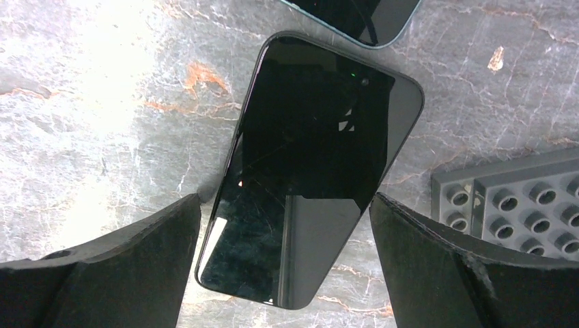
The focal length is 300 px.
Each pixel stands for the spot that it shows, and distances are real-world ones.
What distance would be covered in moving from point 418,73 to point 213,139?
0.096 m

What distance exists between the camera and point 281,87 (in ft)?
0.404

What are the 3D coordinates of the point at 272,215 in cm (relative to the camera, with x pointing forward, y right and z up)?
(15.2, -0.8, -2.6)

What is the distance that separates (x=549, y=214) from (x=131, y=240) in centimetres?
17.7

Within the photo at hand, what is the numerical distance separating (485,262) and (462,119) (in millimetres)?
91

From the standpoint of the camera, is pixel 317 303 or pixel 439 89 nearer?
pixel 439 89

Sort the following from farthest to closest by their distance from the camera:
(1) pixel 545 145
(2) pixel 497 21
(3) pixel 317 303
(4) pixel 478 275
(3) pixel 317 303
(1) pixel 545 145
(2) pixel 497 21
(4) pixel 478 275

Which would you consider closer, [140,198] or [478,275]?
[478,275]

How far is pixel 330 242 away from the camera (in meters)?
0.162

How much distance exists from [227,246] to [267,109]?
0.261 feet

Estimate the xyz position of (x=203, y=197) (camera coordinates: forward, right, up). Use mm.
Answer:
(152, -43, -17)

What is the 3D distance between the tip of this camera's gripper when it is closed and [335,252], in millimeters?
46

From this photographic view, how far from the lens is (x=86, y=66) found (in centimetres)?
12.4

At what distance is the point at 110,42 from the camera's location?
0.393 ft

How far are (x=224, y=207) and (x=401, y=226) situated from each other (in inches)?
3.35

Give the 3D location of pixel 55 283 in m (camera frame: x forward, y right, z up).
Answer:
(0.056, -0.044, -0.022)

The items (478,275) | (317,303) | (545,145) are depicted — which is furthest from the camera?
(317,303)

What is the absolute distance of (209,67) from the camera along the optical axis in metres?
0.124

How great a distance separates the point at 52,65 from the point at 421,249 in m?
0.159

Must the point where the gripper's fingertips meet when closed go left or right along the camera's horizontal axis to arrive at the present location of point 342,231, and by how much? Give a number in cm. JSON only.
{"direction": "right", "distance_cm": 3.1}

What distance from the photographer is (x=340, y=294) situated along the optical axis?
18.5 centimetres

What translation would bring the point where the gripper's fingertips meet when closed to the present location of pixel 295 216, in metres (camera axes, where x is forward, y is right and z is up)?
(0.003, 0.005, -0.010)

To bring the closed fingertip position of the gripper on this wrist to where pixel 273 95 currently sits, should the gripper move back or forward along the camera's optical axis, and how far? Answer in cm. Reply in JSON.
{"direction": "back", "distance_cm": 2.5}

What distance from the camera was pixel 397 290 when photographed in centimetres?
11.1

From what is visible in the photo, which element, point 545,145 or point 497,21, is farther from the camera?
point 545,145

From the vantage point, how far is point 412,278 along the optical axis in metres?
0.098

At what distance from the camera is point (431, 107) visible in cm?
13.3
